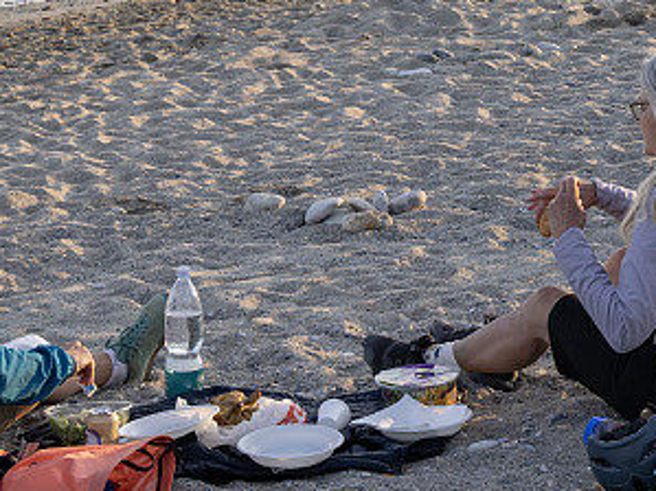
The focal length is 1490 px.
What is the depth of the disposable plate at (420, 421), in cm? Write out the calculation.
Edge pixels: (354, 422), (471, 415)
Real span ≈ 34.4 cm
Span in the image = √((471 − 354)² + (422 − 415)²) = 117 px
Depth = focal length × real span ÷ span in the image = 1490 × 34.4 ÷ 117 = 438.1 cm
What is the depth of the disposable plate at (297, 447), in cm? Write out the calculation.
Edge pixels: (236, 444), (342, 444)
Real span ≈ 30.1 cm
Span in the image = 342 − 236 = 106 px
Depth = focal length × real span ÷ span in the image = 1490 × 30.1 ÷ 106 = 423.1 cm
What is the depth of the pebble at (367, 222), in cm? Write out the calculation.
Edge pixels: (337, 224), (390, 217)
Real span ≈ 23.5 cm
Span in the image = √((390 − 337)² + (224 − 217)²) = 53 px
Depth = focal length × real span ÷ span in the image = 1490 × 23.5 ÷ 53 = 660.7 cm
